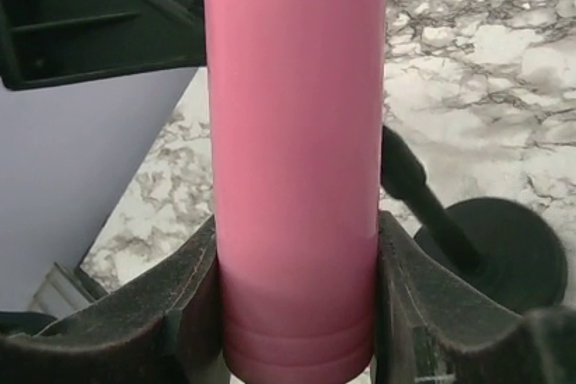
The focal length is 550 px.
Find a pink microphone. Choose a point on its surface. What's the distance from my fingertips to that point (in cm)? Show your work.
Where the fingertips would meet: at (312, 224), depth ≈ 14.9 cm
Pink microphone: at (295, 65), depth ≈ 8.7 cm
Forward = object depth - fingertip depth = 8.7 - 14.9 = -6.2 cm
Right of the fingertips ≈ 0.0 cm
Down from the fingertips ≈ -3.3 cm
Straight-line distance = sqrt(forward^2 + right^2 + down^2) = sqrt((-6.2)^2 + 0.0^2 + (-3.3)^2) = 7.0 cm
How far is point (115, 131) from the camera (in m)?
0.759
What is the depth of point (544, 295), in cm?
31.9
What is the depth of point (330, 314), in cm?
9.9
